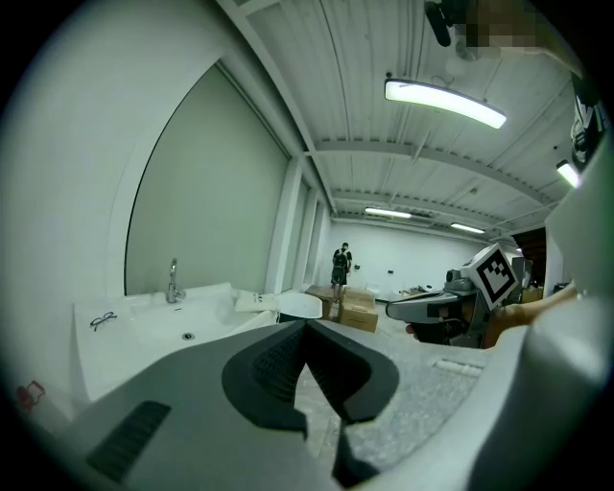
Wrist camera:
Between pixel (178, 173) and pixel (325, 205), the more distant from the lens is pixel (325, 205).
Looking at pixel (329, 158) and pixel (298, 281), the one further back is pixel (298, 281).
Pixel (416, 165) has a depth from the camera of 1.96 m.
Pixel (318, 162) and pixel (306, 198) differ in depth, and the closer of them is pixel (318, 162).
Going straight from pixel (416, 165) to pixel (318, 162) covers 1.74 m.
